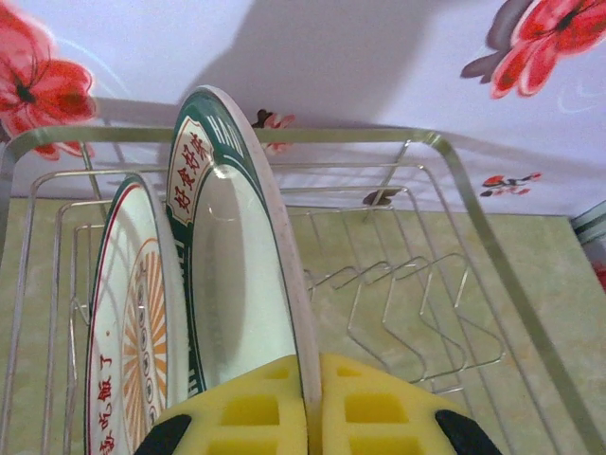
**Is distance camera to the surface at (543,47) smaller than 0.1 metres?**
no

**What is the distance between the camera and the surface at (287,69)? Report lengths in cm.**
Somewhere near 23.2 centimetres.

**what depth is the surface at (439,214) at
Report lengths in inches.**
The surface at (439,214) sits about 16.3 inches away.

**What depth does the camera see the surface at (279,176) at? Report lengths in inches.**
It's roughly 12.7 inches from the lens.

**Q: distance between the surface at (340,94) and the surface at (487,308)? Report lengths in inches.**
Around 10.3 inches.

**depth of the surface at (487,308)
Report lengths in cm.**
I'd say 37.0 centimetres.

